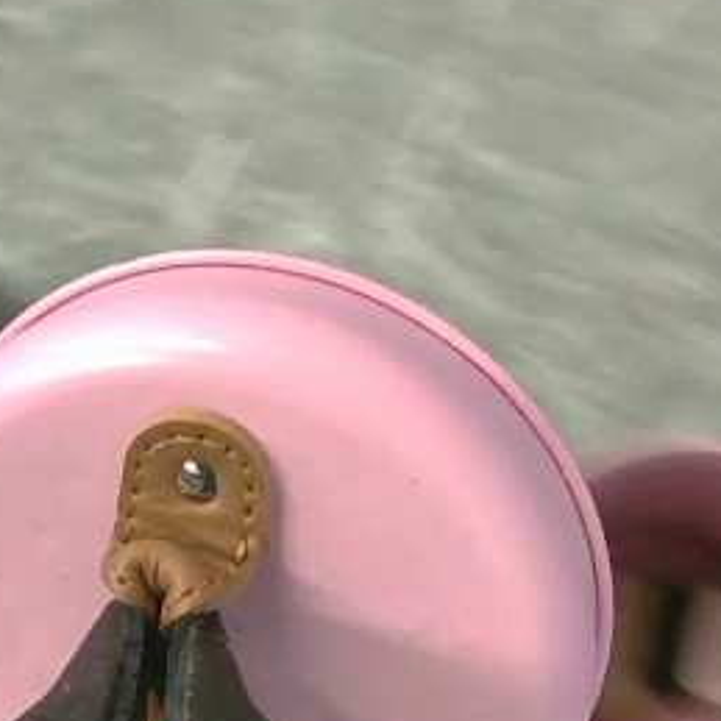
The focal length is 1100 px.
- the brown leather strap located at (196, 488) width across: 0.8 inches
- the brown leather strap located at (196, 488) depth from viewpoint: 5.4 inches
